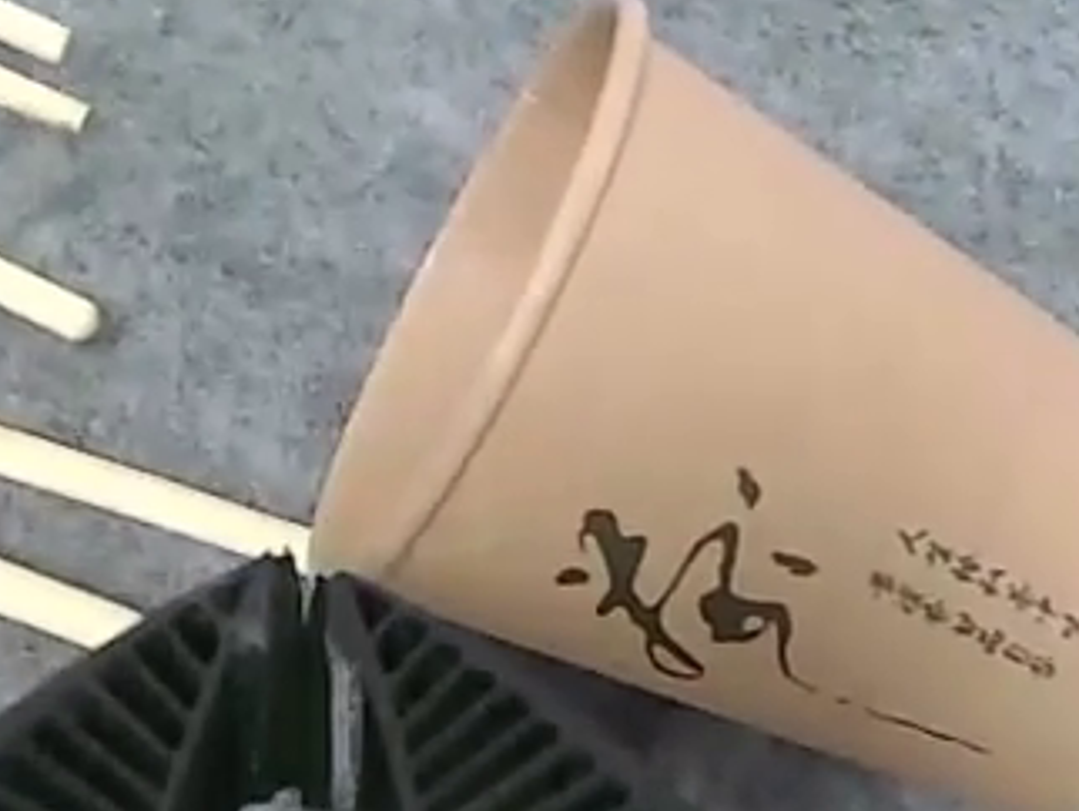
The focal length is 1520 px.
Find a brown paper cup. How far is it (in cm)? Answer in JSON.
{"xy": [705, 437], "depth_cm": 12.6}
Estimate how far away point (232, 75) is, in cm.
18.2
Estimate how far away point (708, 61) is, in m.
0.196
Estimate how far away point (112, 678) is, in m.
0.108
